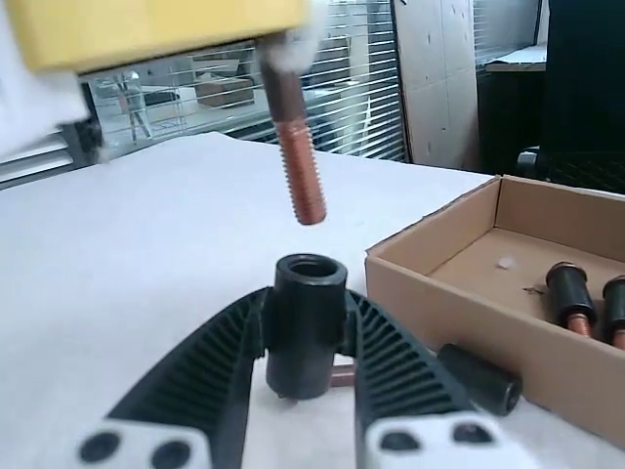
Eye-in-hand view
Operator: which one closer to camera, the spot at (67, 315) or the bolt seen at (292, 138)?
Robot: The bolt seen at (292, 138).
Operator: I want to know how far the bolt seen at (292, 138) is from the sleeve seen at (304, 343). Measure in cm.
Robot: 6cm.
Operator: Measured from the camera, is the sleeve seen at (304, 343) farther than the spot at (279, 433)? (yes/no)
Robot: No.
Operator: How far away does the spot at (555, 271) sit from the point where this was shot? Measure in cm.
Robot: 27cm.
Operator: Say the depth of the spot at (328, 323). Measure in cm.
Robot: 12cm.
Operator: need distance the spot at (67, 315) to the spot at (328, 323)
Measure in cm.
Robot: 27cm.
